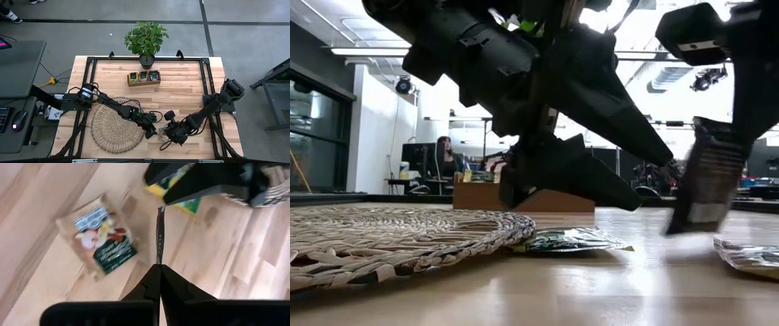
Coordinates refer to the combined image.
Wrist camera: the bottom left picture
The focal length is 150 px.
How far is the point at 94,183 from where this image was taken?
0.161 meters

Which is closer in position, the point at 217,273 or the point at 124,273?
the point at 124,273

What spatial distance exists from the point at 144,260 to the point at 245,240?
167mm

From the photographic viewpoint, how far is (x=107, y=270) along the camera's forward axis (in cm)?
16.3

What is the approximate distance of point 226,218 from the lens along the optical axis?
0.216 m

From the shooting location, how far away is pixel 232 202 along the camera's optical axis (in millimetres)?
220

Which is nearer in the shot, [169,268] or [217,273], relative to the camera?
[169,268]

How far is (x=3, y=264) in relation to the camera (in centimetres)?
13.5

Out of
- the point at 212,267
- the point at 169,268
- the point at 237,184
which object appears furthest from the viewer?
the point at 212,267

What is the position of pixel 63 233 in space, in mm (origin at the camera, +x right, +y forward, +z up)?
(-86, 151, 12)

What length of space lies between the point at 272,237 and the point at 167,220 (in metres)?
0.197

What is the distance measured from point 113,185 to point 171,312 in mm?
148

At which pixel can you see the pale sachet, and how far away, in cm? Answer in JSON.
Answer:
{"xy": [102, 240], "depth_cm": 16.2}

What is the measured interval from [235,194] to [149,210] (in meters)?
0.093

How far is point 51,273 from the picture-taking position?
0.147 metres

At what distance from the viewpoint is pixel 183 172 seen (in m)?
0.188

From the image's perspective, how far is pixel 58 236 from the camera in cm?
14.9

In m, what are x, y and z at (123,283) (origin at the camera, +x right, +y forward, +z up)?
(-0.027, 0.169, -0.043)
